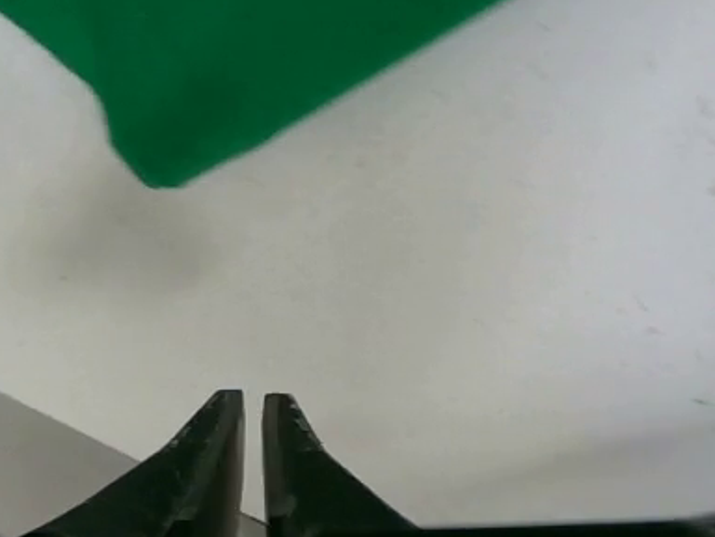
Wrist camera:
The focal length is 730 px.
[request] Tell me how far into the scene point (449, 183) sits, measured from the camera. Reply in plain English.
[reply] The estimated depth of point (449, 183) from the camera is 6.1 inches.
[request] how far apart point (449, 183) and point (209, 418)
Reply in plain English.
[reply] In the real scene, point (449, 183) and point (209, 418) are separated by 2.7 inches, point to point.
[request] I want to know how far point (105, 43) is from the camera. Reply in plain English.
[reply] The depth of point (105, 43) is 5.2 inches.
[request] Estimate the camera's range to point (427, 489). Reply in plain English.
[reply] Relative to the camera, point (427, 489) sits at a depth of 10.3 inches.
